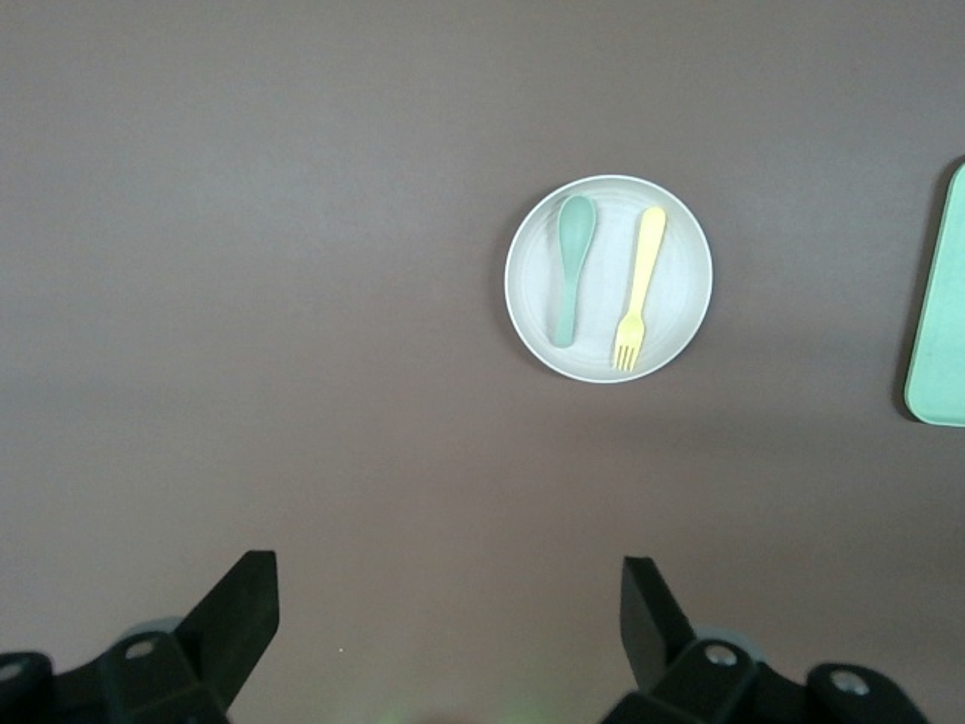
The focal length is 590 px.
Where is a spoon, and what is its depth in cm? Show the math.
Pixel: (578, 211)
Opposite edges: (572, 343), (577, 197)
Size in the image = sqrt((577 - 572)^2 + (343 - 197)^2) = 146 px
Physical size ≈ 14.2 cm
Depth = focal length * physical size / size in the image = 590 * 14.2 / 146 = 57.4 cm
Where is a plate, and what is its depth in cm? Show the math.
Pixel: (679, 297)
Opposite edges: (609, 175), (609, 382)
Size in the image = 382 - 175 = 207 px
Physical size ≈ 20.1 cm
Depth = focal length * physical size / size in the image = 590 * 20.1 / 207 = 57.3 cm
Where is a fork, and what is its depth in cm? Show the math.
Pixel: (631, 328)
Opposite edges: (623, 370), (655, 207)
Size in the image = sqrt((655 - 623)^2 + (370 - 207)^2) = 166 px
Physical size ≈ 16.1 cm
Depth = focal length * physical size / size in the image = 590 * 16.1 / 166 = 57.2 cm
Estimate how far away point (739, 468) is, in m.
0.61
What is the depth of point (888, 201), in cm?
55.9
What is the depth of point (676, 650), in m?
0.11
